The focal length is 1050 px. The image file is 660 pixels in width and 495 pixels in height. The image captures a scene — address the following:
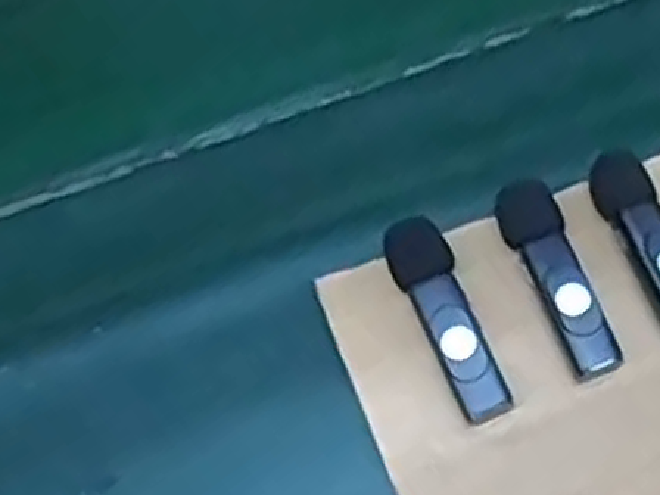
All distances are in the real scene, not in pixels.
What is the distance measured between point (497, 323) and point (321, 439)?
65mm

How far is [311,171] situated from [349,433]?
93 mm

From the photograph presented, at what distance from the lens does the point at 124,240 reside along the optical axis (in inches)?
13.87

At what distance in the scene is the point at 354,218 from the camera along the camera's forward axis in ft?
1.129

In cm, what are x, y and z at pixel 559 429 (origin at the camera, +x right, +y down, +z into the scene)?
(6.8, 5.4, 30.7)

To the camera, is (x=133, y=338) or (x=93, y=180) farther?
(x=93, y=180)

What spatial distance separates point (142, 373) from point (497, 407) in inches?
4.33

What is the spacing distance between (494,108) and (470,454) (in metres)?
0.124

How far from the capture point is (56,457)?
0.321 metres

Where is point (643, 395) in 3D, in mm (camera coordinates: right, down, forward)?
(95, 45, 308)

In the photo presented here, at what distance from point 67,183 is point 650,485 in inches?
8.56

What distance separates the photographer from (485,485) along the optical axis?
0.303 m

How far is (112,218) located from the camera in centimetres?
35.9

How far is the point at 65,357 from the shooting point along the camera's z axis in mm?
333

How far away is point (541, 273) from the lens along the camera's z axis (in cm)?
31.4

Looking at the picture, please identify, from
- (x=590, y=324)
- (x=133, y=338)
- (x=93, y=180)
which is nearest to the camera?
(x=590, y=324)

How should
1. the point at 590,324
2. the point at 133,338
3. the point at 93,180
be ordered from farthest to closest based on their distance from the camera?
the point at 93,180
the point at 133,338
the point at 590,324

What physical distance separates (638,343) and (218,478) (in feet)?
0.438

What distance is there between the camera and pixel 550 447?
1.002 ft

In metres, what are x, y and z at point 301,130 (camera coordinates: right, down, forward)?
(-0.010, -0.040, 0.371)

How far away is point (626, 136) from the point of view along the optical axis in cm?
34.8

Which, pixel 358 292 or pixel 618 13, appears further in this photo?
pixel 618 13
